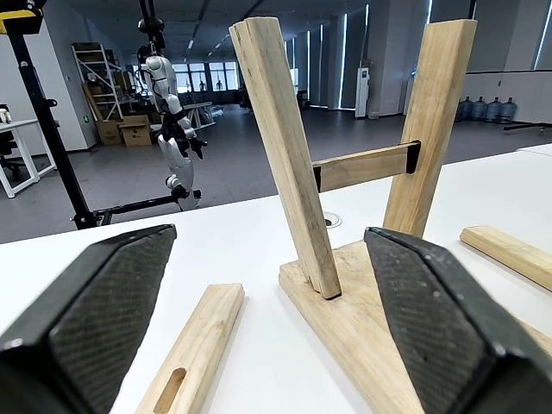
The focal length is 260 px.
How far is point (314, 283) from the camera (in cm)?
23.7
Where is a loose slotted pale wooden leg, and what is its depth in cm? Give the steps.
Position in the image: (194, 350)
Endpoints: (175, 341), (219, 366)
Size in the image = sqrt((219 - 175)**2 + (366 - 341)**2) = 51 px
Real size ~ 4.0 cm
Distance = focal length * real size / size in the image = 260 * 4.0 / 51 = 20.4 cm
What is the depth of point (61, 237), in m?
0.41
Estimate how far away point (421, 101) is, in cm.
22.8
